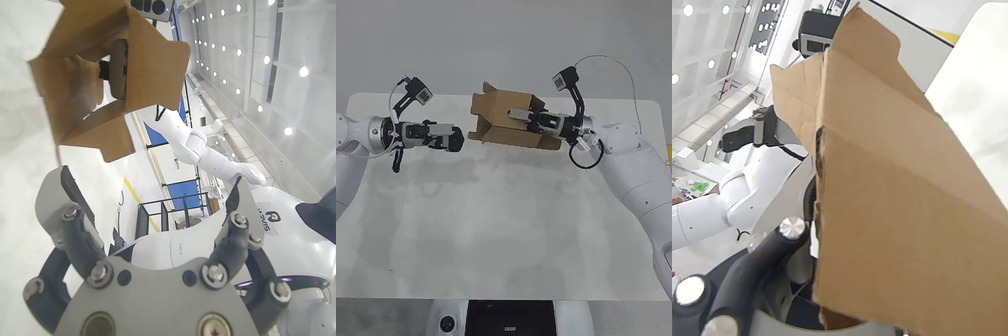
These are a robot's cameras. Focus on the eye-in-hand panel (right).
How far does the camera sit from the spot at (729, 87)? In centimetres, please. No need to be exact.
The camera is 643 centimetres from the spot at (729, 87).
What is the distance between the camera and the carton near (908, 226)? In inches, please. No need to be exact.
It's roughly 3 inches from the lens.
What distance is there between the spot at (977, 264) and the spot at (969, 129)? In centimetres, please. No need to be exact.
It's about 36 centimetres.
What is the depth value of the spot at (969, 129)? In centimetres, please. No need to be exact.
That's 39 centimetres.
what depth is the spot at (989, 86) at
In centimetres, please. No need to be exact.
38 centimetres or so.
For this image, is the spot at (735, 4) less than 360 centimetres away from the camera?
no
